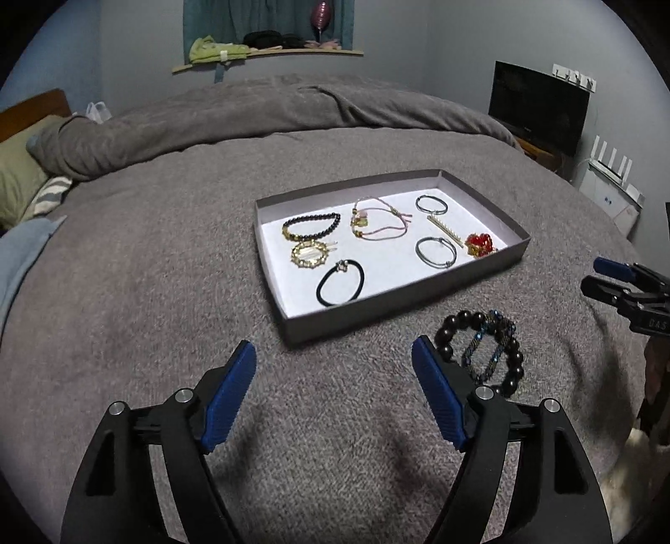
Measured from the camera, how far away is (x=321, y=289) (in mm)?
239

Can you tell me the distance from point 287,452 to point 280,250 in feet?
0.673

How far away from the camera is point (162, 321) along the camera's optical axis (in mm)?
206

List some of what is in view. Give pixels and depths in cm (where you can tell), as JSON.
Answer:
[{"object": "black hair tie", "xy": [340, 282]}, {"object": "red bead charm", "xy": [479, 243], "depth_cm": 27.3}, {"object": "shallow grey tray", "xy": [402, 295], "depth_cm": 20.0}, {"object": "dark bead bracelet", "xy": [481, 352]}, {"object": "black bead bracelet", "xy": [311, 226]}, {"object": "pink cord bracelet", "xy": [379, 224]}]

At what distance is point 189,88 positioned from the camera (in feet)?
4.597

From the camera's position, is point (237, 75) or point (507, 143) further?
point (237, 75)

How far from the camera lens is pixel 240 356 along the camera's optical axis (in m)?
0.101

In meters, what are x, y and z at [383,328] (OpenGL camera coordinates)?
(0.040, -0.042, -0.205)

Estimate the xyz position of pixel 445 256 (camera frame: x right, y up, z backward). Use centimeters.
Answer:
(12.4, 2.3, -27.0)

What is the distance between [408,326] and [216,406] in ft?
0.552

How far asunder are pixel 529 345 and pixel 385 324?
0.464 feet

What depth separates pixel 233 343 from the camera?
7.69 inches

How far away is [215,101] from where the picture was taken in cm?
66.7

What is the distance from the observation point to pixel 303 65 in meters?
1.628

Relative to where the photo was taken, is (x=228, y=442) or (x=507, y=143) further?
(x=507, y=143)

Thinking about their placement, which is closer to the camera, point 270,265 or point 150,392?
point 150,392

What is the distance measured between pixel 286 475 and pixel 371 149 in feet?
1.896

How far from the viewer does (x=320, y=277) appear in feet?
0.822
